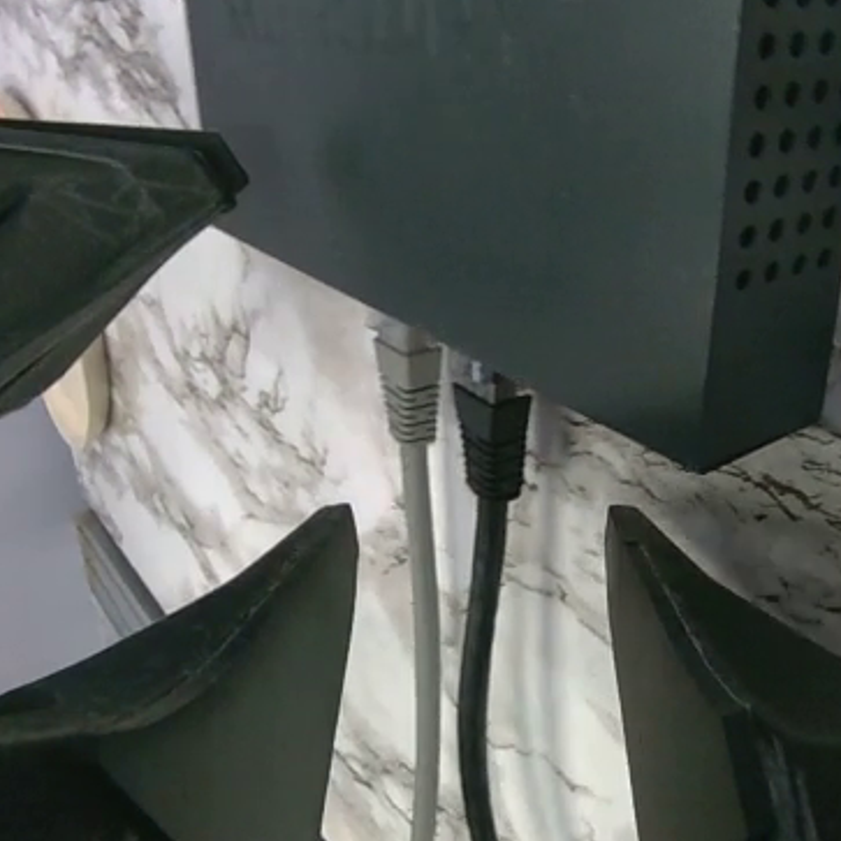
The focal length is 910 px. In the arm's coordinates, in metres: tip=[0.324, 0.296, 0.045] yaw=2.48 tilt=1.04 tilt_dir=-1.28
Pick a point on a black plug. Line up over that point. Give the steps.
Black plug: pixel (490, 436)
Where the gripper would land: (609, 481)
Error right in the image: about -0.012 m
Error up in the image: about 0.009 m
Image right, in the arm's axes = (cos(yaw), sin(yaw)) = (cos(2.48), sin(2.48)) = (-0.789, 0.614)
Image up, in the arm's axes = (-sin(yaw), cos(yaw)) = (-0.614, -0.789)
Move = error right * image right + error up * image up = -0.012 * (-0.789, 0.614) + 0.009 * (-0.614, -0.789) = (0.004, -0.014) m
Target = tip + move = (0.324, 0.296) + (0.004, -0.014) = (0.328, 0.282) m
Distance to move = sqrt(0.004^2 + (-0.014)^2) = 0.015 m
Already lined up (within 0.02 m)? 0.015 < 0.02, so yes
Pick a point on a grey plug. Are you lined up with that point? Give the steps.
Grey plug: pixel (408, 383)
Where the gripper would land: (609, 481)
Error right in the image: about -0.040 m
Error up in the image: about 0.012 m
Image right, in the arm's axes = (cos(yaw), sin(yaw)) = (cos(2.48), sin(2.48)) = (-0.789, 0.614)
Image up, in the arm's axes = (-sin(yaw), cos(yaw)) = (-0.614, -0.789)
Move = error right * image right + error up * image up = -0.040 * (-0.789, 0.614) + 0.012 * (-0.614, -0.789) = (0.024, -0.034) m
Target = tip + move = (0.324, 0.296) + (0.024, -0.034) = (0.348, 0.262) m
Distance to move = sqrt(0.024^2 + (-0.034)^2) = 0.042 m
Lined up (within 0.02 m)? 0.042 >= 0.02, so no
